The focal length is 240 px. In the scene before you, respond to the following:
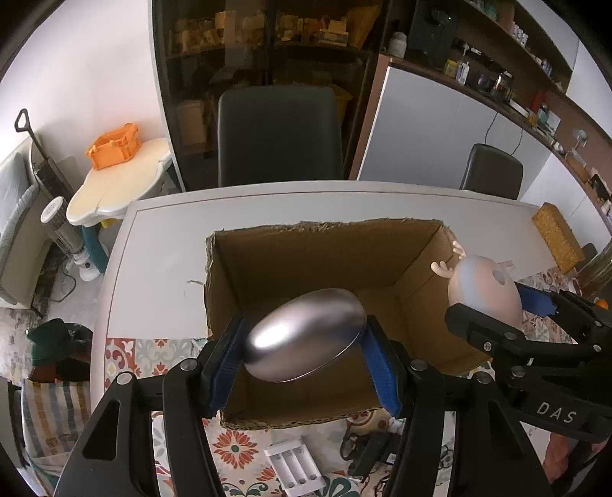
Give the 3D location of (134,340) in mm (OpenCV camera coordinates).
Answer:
(-240, 114, 258)

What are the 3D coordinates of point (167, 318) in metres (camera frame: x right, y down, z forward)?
(-0.191, 0.083, 0.284)

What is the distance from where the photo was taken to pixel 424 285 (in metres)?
0.26

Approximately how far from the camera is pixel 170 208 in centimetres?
39.8

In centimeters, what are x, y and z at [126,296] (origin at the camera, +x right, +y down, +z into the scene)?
(-28.0, 5.7, 29.2)

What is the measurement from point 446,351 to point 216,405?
251 mm

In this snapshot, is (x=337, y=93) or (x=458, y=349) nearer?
(x=458, y=349)

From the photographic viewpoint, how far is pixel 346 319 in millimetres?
93

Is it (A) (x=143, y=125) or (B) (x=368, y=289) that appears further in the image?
(A) (x=143, y=125)

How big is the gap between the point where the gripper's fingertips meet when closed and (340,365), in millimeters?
175

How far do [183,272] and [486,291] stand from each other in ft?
1.20

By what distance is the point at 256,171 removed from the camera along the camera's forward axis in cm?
68.6

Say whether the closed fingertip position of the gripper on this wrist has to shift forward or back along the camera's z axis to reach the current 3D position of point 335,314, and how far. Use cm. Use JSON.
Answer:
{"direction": "back", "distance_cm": 3.8}

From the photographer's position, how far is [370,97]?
2.470 feet

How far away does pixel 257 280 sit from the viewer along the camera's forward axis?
22.2 centimetres

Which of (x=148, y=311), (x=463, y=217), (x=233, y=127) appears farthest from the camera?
(x=233, y=127)

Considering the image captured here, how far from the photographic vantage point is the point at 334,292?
0.10m

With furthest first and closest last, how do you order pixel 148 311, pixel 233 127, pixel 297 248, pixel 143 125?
1. pixel 143 125
2. pixel 233 127
3. pixel 148 311
4. pixel 297 248

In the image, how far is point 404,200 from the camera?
469 mm

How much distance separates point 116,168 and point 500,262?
1.57 metres

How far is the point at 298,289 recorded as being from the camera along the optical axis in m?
0.26

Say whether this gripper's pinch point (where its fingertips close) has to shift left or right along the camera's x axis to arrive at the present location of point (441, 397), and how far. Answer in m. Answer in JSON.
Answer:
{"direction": "right", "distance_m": 0.044}

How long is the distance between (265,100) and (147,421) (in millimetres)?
733

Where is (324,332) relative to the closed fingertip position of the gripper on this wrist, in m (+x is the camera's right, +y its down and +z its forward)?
(0.008, -0.006, -0.041)

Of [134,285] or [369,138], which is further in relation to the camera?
[369,138]

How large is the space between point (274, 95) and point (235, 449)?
0.80m

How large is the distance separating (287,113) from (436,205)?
0.49 metres
